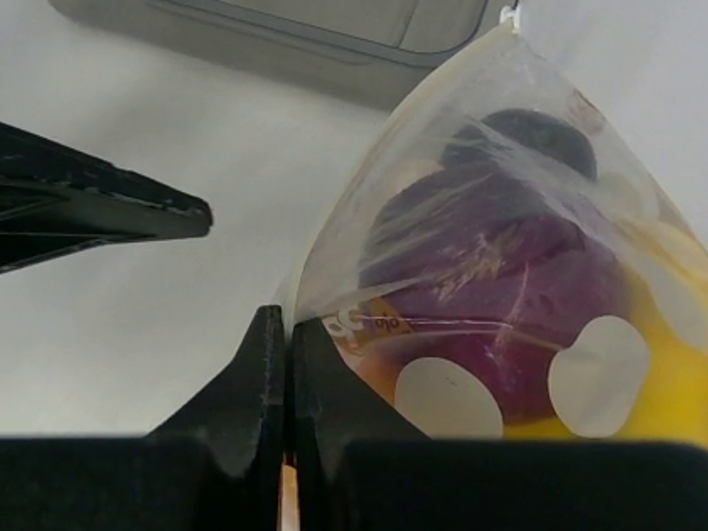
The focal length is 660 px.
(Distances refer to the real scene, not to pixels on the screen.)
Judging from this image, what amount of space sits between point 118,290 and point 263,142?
12.1 cm

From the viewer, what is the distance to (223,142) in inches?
15.28

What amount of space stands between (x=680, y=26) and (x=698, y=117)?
0.069 metres

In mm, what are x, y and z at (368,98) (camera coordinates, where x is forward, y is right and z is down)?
(402, 8, -102)

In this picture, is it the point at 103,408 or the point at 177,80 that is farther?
the point at 177,80

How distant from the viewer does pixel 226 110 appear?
15.58 inches

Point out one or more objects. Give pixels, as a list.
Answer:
- zip-top bag (509, 248)

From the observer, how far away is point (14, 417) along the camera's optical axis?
1.072 feet

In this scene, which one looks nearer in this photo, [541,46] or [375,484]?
[375,484]

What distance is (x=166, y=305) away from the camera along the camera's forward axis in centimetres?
35.1

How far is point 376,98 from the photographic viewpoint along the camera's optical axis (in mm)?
399

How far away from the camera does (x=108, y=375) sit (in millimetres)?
337

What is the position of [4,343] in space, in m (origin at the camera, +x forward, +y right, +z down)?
(0.339, -0.187, 0.042)

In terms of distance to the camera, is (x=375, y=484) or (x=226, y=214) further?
(x=226, y=214)

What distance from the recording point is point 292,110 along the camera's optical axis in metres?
0.398

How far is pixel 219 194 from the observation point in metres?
0.376

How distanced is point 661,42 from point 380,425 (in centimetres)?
42.9

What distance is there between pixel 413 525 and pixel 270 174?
1.182ft
